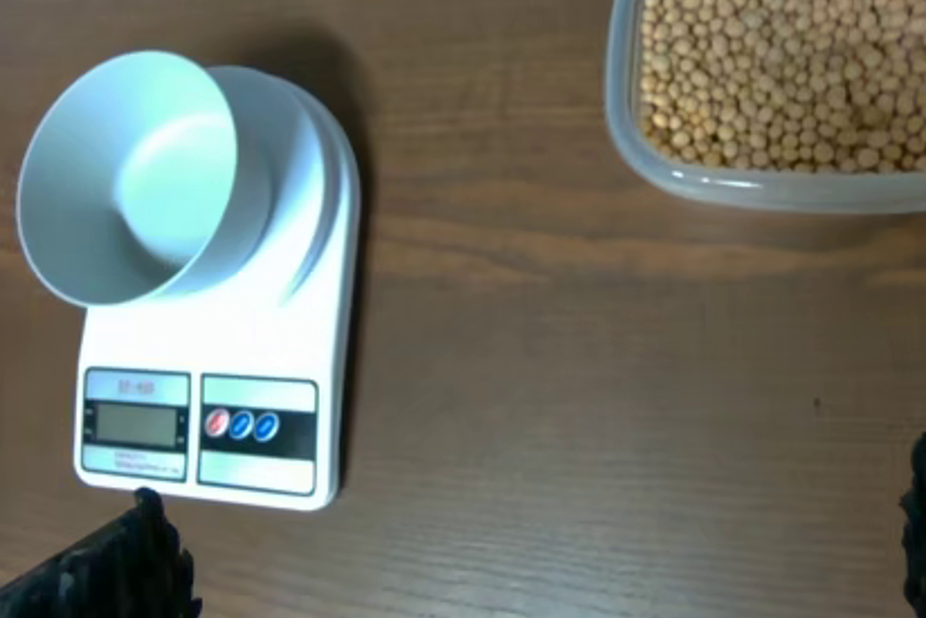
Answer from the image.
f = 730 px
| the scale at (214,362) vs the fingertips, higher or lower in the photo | higher |
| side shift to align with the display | left 8.0 inches |
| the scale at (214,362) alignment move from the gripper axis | left 6.1 inches, then down 4.7 inches |
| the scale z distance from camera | 14.4 inches |
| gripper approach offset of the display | 9.4 inches |
